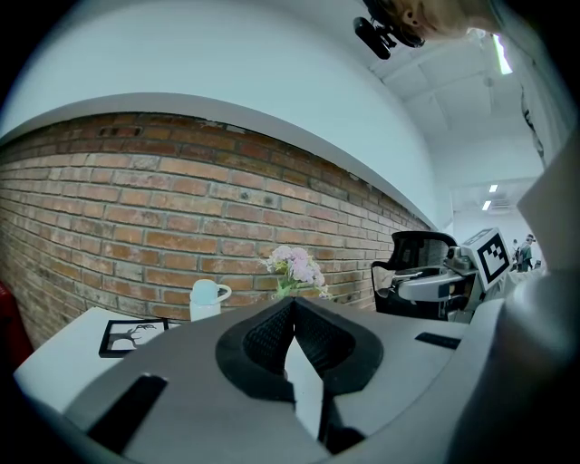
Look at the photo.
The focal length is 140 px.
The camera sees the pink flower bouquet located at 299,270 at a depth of 0.351 metres.
